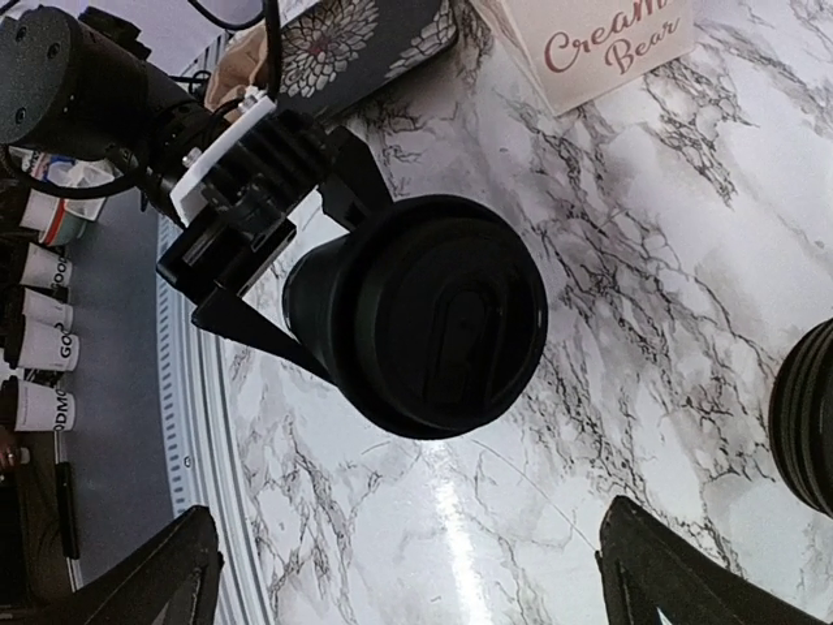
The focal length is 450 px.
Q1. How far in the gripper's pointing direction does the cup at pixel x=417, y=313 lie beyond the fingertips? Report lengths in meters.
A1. Along the tool axis, the cup at pixel x=417, y=313 sits beyond the tool tip by 0.067 meters.

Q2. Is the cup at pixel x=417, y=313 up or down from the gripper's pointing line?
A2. In gripper coordinates, the vertical direction toward the cup at pixel x=417, y=313 is up.

